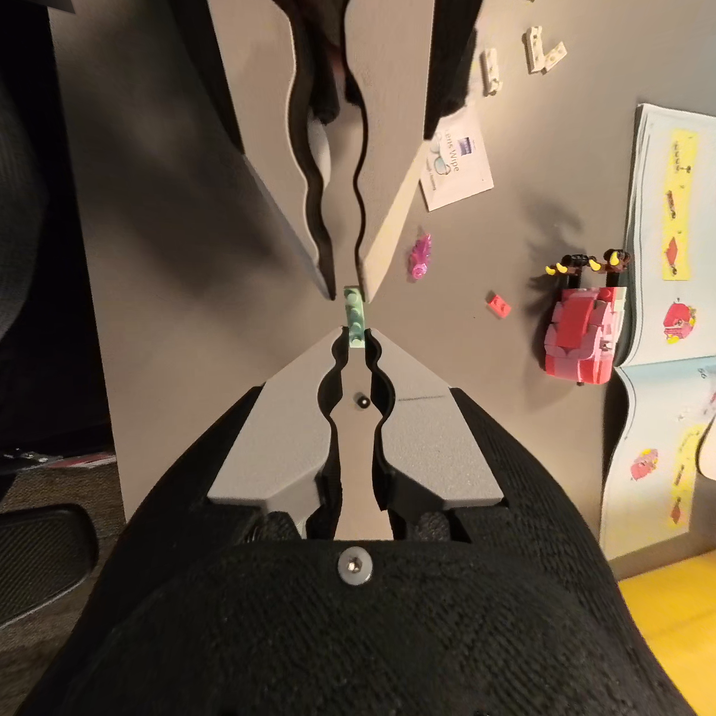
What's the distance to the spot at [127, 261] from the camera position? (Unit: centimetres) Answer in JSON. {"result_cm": 15.4}
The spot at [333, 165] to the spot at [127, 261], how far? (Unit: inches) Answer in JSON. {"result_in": 4.8}
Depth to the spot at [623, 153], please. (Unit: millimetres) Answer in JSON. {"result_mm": 223}
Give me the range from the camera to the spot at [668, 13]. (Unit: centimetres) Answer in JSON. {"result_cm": 21.4}
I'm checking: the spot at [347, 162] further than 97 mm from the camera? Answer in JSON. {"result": true}
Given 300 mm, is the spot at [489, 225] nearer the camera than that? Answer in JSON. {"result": true}
